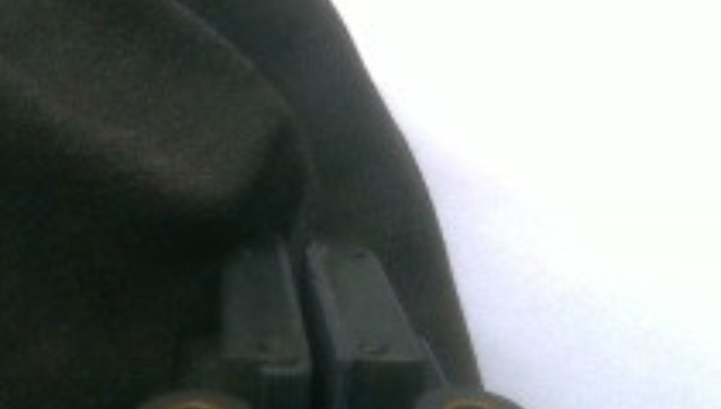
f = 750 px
### In this picture, how far from the camera is pixel (451, 170), in cm? Return JSON.
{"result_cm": 24.2}

### In this picture, how far from the camera is pixel (530, 80), in cm? Return JSON.
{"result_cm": 26.4}

### In this picture, how far from the camera is pixel (36, 252), in cm? Return JSON.
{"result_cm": 11.7}

